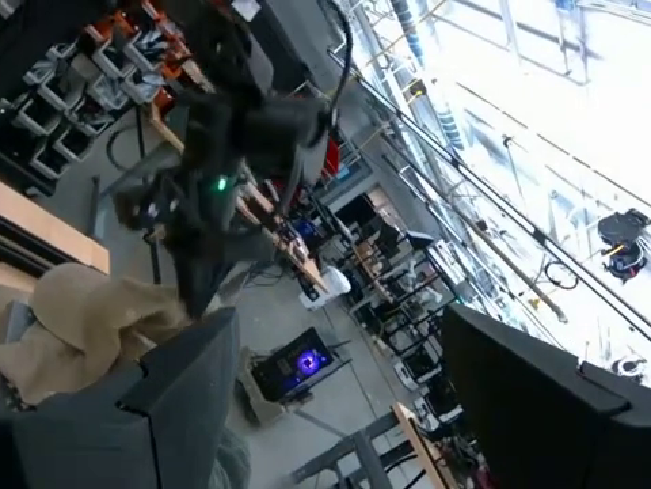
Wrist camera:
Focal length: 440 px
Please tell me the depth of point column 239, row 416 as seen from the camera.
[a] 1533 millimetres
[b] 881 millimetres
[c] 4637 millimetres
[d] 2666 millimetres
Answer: [d]
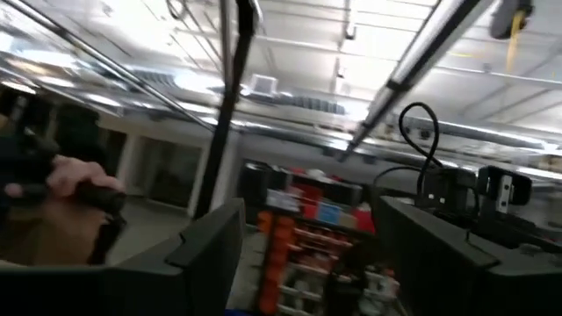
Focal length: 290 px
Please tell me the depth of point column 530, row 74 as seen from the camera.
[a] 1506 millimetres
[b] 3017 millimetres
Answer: [b]
